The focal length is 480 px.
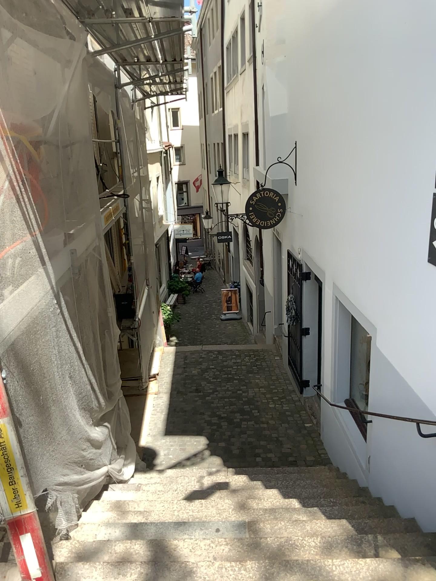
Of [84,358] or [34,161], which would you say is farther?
[84,358]

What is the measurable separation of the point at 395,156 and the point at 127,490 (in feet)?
11.4

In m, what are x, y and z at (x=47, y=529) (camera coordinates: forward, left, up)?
(2.50, 0.89, -1.24)

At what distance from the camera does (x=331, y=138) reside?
4.70 m

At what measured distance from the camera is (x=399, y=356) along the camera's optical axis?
132 inches

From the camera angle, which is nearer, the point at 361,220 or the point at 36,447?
the point at 36,447

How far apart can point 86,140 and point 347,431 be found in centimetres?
369

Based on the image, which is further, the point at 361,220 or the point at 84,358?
the point at 361,220

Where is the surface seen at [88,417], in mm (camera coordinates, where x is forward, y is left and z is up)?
(3785, 1021, -1009)

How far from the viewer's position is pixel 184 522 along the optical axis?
11.1 feet

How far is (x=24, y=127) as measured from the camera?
102 inches

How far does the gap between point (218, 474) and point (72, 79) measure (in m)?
3.72

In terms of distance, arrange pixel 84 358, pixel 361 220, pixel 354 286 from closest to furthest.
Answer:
pixel 84 358, pixel 361 220, pixel 354 286

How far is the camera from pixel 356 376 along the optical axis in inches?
175

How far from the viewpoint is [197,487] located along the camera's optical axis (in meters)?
4.28

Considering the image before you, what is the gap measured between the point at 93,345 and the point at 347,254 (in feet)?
7.93

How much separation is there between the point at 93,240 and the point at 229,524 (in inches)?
105

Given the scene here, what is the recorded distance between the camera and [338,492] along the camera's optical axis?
4125 mm

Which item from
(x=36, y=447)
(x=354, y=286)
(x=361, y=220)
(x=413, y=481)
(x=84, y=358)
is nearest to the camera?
(x=36, y=447)

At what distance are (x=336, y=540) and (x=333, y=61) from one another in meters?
3.98

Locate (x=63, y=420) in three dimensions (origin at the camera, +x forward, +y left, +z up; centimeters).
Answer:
(312, 100, -85)

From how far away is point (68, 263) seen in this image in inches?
137

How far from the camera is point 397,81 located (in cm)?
309
